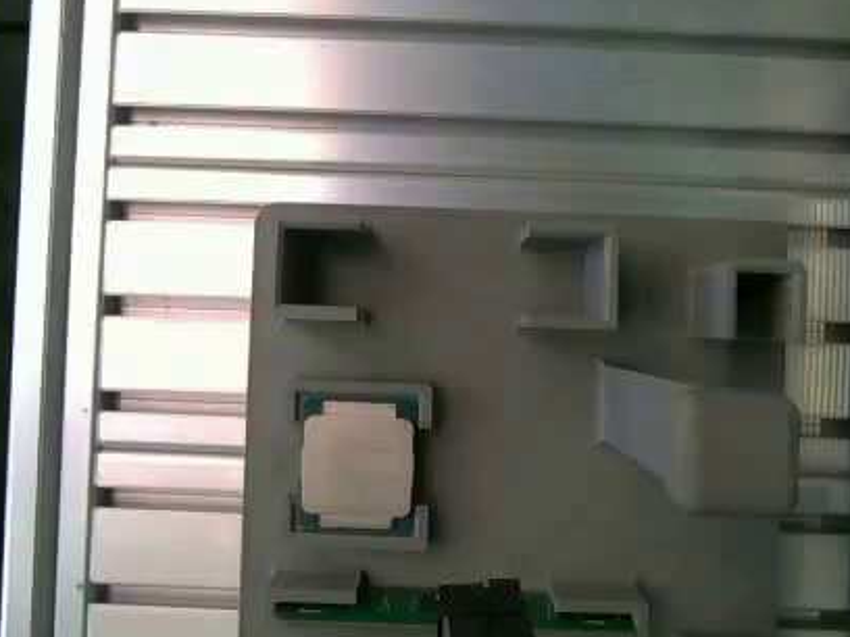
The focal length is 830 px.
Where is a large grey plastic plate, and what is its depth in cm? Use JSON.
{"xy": [459, 311], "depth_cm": 33.7}
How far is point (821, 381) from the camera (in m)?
0.34
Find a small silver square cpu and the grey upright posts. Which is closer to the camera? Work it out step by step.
Small silver square cpu: pixel (357, 463), depth: about 32.0 cm
Grey upright posts: pixel (698, 440), depth: about 19.7 cm
Compare the depths: 19.7 < 32.0
Answer: grey upright posts
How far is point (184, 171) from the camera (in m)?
0.35
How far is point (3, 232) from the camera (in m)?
1.19
